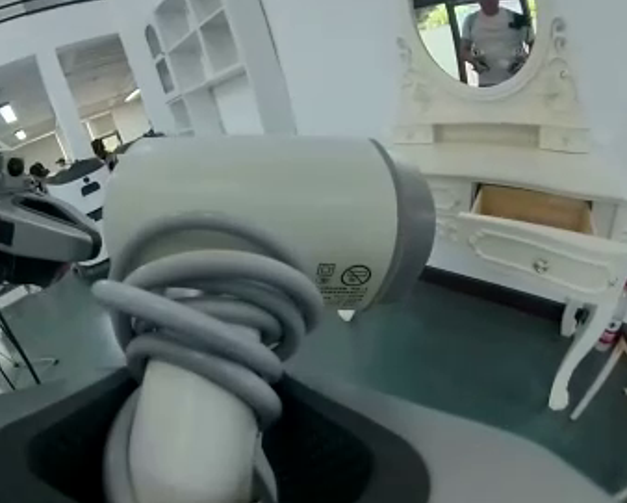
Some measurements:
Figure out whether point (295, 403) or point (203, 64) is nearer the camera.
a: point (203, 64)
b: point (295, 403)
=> b
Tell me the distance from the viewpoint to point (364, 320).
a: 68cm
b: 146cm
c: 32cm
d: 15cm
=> b
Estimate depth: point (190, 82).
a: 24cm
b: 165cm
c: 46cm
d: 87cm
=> b
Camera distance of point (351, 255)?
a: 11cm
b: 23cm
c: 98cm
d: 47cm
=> a
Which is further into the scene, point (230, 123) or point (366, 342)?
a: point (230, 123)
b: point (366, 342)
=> a
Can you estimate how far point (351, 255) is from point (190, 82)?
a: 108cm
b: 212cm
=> b
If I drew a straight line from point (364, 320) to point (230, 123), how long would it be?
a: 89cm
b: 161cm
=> b
